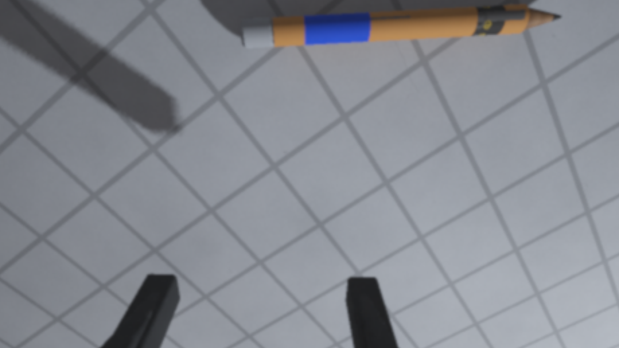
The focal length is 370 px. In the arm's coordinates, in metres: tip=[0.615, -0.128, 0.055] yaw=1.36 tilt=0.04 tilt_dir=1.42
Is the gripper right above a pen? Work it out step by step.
Pen: pixel (390, 26)
Spot straight below the gripper: (265, 237)
Offset right in the picture ≈ 0.041 m
Offset up in the picture ≈ 0.081 m
Picture right, in the arm's axes = (cos(yaw), sin(yaw)) = (cos(1.36), sin(1.36)) = (0.209, 0.978)
Picture up, in the arm's axes = (-sin(yaw), cos(yaw)) = (-0.978, 0.209)
Move = offset right × picture right + offset up × picture up = 0.041 × (0.209, 0.978) + 0.081 × (-0.978, 0.209) = (-0.071, 0.057) m
Target = tip + move = (0.615, -0.128) + (-0.071, 0.057) = (0.544, -0.071) m
Length of the move = √((-0.071)² + 0.057²) = 0.091 m
Lined up (within 0.02 m)? 0.091 ≥ 0.02, so no
